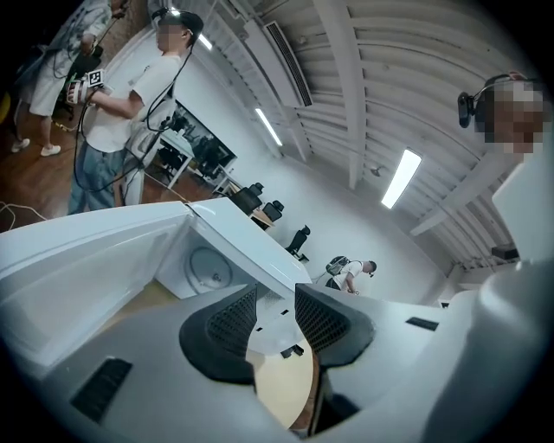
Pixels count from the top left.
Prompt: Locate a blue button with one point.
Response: Not in frame

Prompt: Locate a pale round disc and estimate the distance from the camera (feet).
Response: <206, 269>, 1.4 ft

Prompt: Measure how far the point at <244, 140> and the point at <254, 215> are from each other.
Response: 9.8 ft

